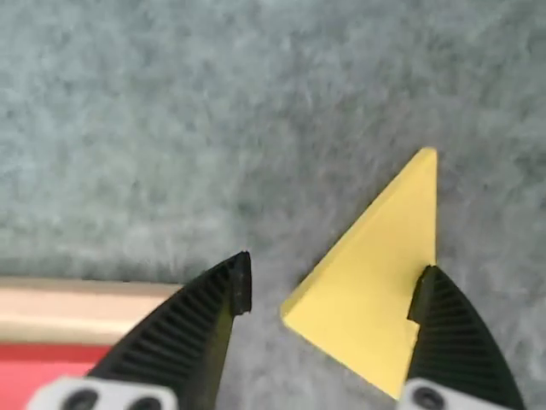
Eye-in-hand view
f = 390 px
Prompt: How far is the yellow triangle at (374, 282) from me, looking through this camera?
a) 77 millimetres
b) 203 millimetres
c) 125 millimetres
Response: c

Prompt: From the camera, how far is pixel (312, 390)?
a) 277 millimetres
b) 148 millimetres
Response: b

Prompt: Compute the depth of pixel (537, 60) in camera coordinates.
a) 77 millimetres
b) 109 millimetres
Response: b

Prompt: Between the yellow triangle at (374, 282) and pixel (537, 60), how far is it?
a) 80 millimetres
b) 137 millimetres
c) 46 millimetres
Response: a

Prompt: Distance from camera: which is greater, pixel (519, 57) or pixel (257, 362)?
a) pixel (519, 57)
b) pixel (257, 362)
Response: b

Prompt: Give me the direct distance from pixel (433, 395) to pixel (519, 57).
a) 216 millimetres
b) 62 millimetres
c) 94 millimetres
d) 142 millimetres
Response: c

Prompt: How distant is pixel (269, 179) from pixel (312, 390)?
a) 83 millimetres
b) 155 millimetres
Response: a

